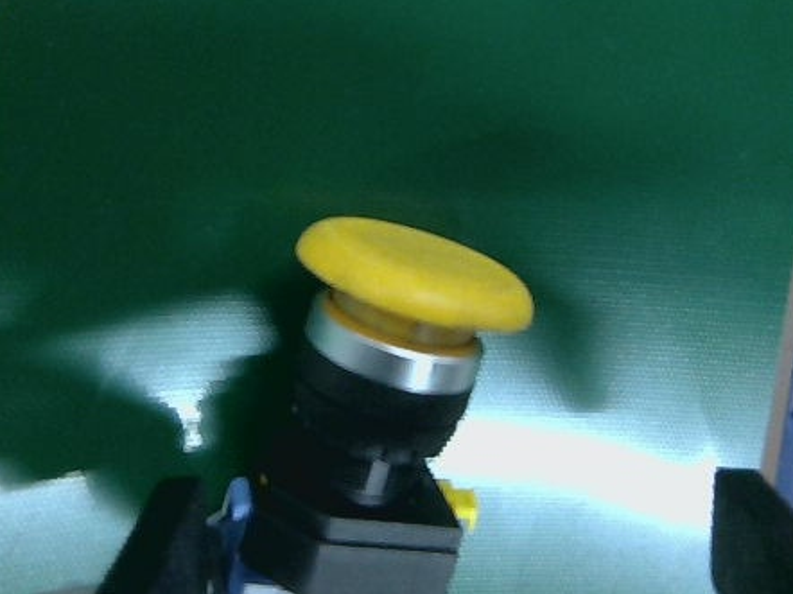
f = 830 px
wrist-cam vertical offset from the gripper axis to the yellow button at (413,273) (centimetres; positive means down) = -5
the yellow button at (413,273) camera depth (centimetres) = 13
